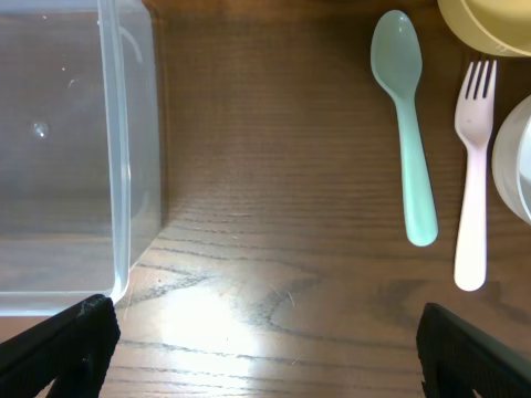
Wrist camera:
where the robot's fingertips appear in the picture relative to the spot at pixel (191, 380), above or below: above
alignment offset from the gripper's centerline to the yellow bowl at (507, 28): right: 0.16m, up: 0.08m
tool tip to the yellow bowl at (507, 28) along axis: 0.19m
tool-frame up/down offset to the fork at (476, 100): up: 0.03m
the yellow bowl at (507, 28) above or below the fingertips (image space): above
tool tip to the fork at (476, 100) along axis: 0.18m
